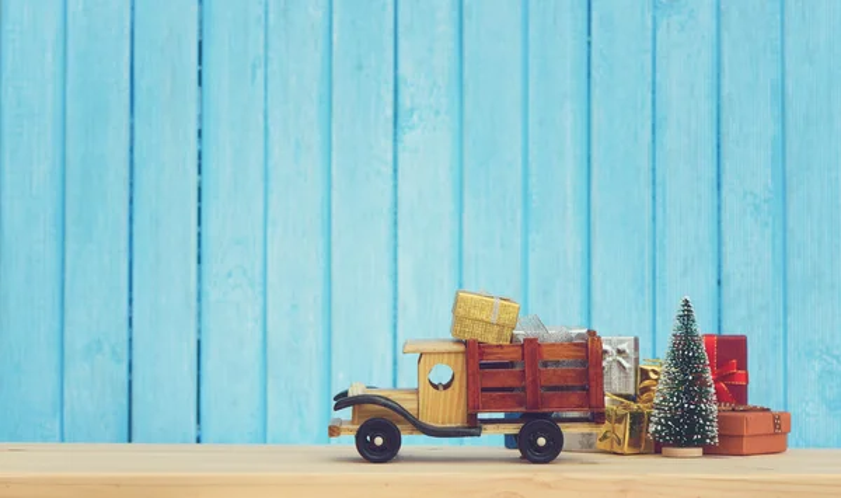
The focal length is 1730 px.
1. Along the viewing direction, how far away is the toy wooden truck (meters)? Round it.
1.1
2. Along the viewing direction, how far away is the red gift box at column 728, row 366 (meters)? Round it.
1.2
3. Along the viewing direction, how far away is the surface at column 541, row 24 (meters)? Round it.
1.3
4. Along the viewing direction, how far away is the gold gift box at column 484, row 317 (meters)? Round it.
1.1
